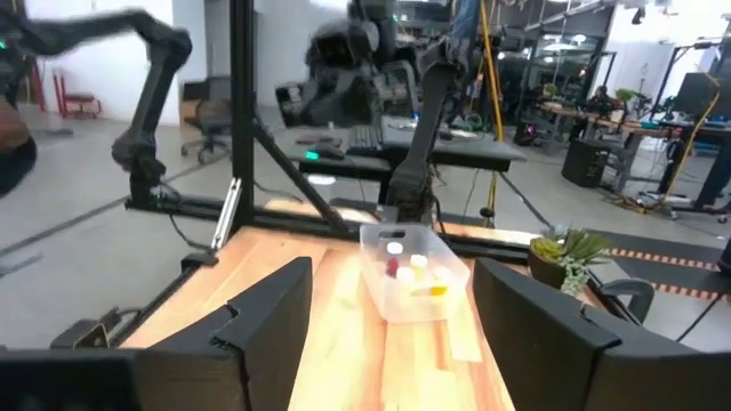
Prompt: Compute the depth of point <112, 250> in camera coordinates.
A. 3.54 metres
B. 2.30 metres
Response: B

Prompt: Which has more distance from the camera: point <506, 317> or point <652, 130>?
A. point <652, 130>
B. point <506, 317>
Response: A

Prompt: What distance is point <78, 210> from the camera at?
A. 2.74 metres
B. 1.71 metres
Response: A

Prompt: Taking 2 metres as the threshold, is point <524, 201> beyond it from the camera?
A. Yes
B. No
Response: A

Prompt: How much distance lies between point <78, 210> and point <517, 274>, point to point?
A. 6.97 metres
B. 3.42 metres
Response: B

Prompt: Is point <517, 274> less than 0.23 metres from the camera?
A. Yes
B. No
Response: A

